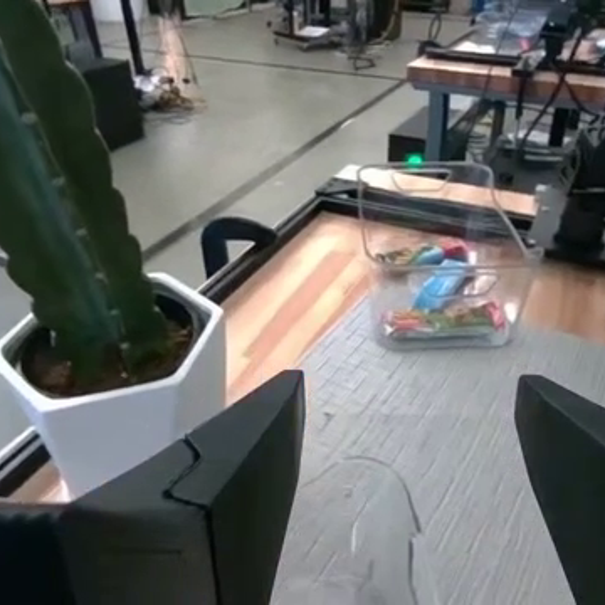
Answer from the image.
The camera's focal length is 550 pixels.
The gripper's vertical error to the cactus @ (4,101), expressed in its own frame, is 60 millimeters up.
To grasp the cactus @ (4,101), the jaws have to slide left.
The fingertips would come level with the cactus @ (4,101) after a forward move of 159 millimeters.
